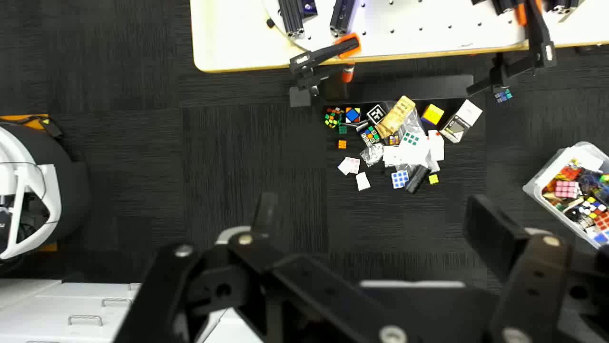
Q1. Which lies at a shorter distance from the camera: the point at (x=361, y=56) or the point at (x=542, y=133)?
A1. The point at (x=361, y=56).

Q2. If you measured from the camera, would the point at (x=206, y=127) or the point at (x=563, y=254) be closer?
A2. The point at (x=563, y=254).

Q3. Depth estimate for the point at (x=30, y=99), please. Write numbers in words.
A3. One hundred fifty-six centimetres.

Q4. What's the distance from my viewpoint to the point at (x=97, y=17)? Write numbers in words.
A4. One hundred fifty centimetres.

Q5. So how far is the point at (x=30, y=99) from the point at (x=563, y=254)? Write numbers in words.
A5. One hundred ninety-nine centimetres.

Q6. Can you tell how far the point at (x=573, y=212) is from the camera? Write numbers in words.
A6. One hundred twenty-three centimetres.

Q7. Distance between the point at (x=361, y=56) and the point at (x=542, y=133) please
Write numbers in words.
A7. One hundred fifteen centimetres.

